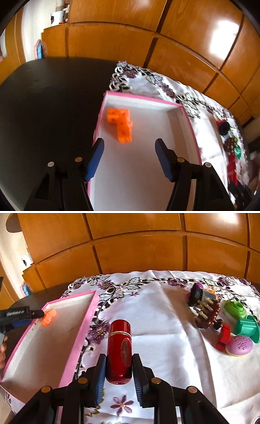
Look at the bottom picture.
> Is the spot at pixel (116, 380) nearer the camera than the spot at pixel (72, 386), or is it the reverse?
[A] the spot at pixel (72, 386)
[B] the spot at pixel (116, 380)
[A] the spot at pixel (72, 386)
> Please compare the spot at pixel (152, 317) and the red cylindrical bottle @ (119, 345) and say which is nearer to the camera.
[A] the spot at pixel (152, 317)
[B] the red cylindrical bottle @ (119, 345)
[B] the red cylindrical bottle @ (119, 345)
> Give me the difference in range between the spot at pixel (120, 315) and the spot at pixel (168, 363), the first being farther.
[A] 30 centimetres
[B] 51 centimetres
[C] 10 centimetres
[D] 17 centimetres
[C] 10 centimetres
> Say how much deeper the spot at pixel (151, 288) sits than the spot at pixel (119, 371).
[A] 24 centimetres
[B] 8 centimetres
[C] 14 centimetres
[A] 24 centimetres
